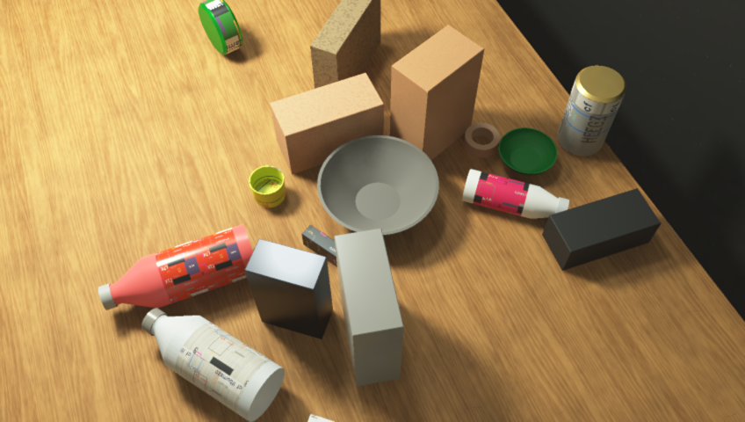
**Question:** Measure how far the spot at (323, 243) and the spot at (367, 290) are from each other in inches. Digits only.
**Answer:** 7.4

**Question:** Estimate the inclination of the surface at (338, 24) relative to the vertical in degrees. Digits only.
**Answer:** 90

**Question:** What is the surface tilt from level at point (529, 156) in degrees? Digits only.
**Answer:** 0

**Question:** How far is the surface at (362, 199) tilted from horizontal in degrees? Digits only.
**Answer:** 0

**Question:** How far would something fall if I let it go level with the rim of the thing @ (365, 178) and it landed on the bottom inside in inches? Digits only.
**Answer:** 1.7

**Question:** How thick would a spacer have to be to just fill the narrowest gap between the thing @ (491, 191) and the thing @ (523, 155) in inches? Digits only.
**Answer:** 0.8

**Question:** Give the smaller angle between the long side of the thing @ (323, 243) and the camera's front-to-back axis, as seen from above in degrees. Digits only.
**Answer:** 53

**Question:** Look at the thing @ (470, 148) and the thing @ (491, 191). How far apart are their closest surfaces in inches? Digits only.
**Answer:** 1.8

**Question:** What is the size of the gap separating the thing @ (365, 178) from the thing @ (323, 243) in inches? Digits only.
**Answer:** 0.9

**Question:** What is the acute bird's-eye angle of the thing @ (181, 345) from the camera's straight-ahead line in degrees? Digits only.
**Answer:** 57

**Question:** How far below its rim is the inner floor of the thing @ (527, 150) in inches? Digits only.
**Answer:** 0.8

